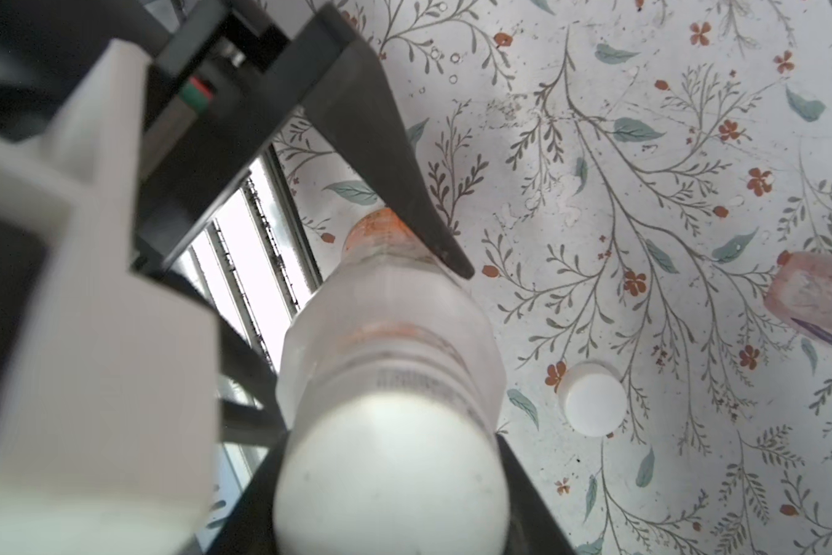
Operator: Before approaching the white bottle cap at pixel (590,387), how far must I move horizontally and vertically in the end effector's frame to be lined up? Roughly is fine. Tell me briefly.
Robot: Shift 125 mm right and 114 mm down.
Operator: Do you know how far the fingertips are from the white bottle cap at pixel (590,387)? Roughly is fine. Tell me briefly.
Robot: approx 213 mm
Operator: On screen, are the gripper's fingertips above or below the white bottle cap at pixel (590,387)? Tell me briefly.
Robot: In the photo, the gripper's fingertips are below the white bottle cap at pixel (590,387).
